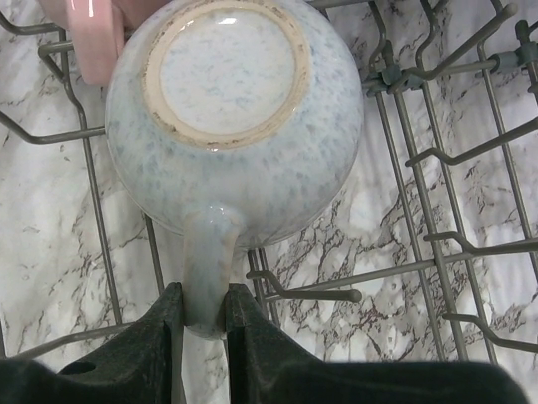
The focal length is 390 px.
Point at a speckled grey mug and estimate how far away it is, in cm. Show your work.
Position in the image: (235, 99)
Edge pixels: (119, 60), (314, 219)
Size in pixels = sqrt((314 - 119)^2 + (219 - 60)^2) = 252 px
Physical size ≈ 8.5 cm
Distance from the camera = focal length * physical size / size in pixels = 390 * 8.5 / 252 = 13.2 cm
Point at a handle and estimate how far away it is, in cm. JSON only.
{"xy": [213, 229], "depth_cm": 12.2}
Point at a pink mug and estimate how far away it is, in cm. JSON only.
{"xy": [97, 24], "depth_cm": 15.1}
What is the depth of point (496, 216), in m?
0.261
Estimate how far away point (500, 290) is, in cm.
25.6
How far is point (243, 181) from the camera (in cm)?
11.9
